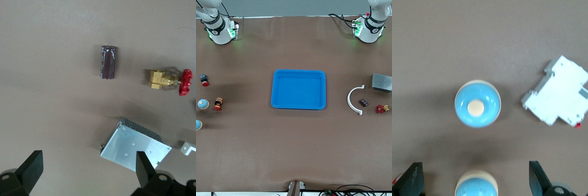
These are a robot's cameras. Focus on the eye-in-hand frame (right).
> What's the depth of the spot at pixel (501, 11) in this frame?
~24.0 centimeters
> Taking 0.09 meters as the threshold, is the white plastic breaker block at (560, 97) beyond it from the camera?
yes
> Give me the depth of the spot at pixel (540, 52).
~24.5 centimeters
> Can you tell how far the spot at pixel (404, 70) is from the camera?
~25.2 centimeters
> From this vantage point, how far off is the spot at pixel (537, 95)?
~21.8 centimeters
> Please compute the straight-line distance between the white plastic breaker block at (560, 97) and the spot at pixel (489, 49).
~11.1 centimeters
